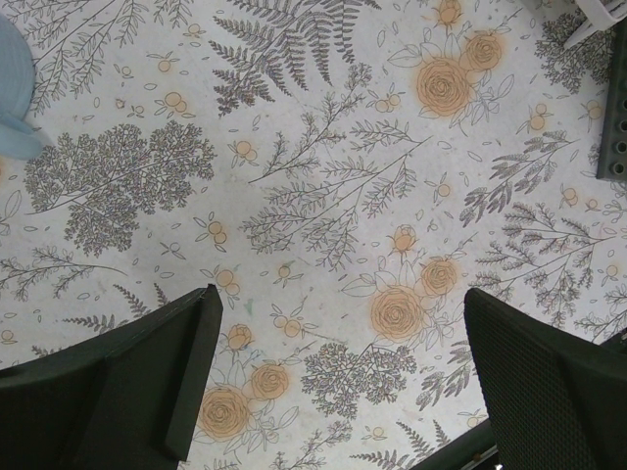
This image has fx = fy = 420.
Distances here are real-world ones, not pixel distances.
**how far between the point at 5,171 and the point at 393,83**
about 0.28 m

**camera to the point at 600,350 distance pls**
about 0.08 m

**How far away does the point at 564,166 sit from the point where this was shot?**
about 0.31 m

**So how far away from us is the point at 75,177 in this picture?**
about 0.31 m

**What depth would a depth sensor at the camera report for the point at 5,171?**
about 0.31 m

**What's the distance between the point at 600,350 and the point at 372,432?**
about 0.26 m

